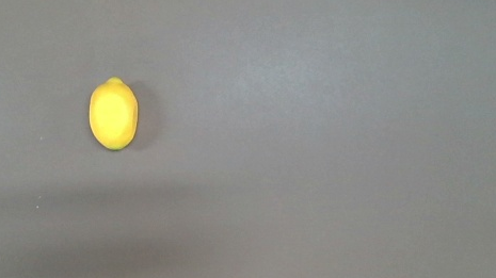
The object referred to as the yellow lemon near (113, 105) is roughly 0.092 m long.
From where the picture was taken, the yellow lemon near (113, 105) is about 0.514 m away.
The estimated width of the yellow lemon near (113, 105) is 0.059 m.
